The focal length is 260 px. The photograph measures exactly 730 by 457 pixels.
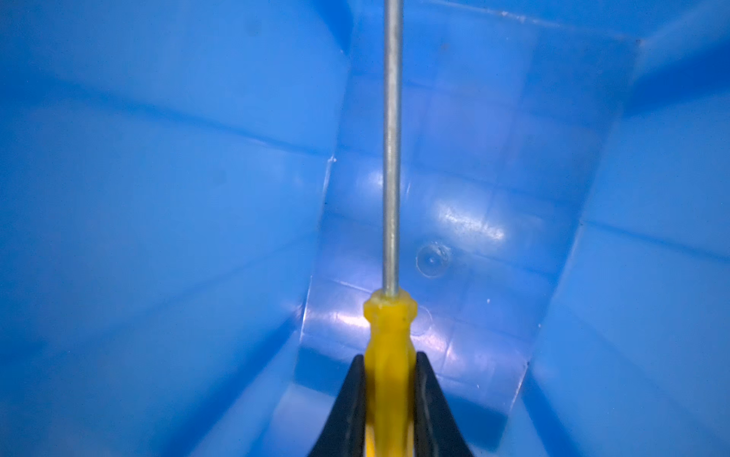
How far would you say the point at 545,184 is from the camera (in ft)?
0.420

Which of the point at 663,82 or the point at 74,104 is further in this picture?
the point at 663,82

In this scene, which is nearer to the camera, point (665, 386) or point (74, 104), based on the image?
point (74, 104)

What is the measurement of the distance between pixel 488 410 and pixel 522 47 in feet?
0.598

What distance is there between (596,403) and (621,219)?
0.067 m

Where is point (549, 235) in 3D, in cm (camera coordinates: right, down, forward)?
(8.7, 0.6, 13.1)

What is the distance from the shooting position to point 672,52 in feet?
0.321

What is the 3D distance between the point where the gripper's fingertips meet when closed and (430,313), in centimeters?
6.0

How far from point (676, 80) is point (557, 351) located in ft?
0.370

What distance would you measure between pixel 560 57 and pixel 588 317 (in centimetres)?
11.0

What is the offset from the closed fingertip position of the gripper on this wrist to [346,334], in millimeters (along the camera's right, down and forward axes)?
(-18, 13, 59)

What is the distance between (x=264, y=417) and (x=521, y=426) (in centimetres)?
13.4

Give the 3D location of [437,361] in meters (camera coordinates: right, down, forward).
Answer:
(0.034, 0.076, 0.149)

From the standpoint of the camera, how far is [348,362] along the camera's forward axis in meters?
0.156

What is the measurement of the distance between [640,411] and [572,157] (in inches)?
3.81

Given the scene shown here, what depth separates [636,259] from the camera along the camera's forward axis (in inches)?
3.67

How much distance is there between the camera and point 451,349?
0.482 ft

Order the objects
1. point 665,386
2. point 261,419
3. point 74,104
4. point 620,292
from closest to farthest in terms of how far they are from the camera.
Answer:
point 74,104, point 665,386, point 620,292, point 261,419

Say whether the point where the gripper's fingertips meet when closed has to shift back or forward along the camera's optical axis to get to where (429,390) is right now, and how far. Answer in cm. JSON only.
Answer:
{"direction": "back", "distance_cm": 1.9}

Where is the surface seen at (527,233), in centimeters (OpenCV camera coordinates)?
(7.7, 0.6, 13.3)

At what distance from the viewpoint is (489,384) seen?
0.482ft

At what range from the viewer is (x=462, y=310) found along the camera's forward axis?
0.469 ft

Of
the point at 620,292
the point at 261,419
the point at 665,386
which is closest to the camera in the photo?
the point at 665,386

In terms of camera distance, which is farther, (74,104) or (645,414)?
(645,414)

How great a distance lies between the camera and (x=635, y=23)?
102 millimetres

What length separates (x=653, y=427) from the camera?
75mm

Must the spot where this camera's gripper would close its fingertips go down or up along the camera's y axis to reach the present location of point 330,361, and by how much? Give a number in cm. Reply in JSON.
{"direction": "down", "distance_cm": 3.0}
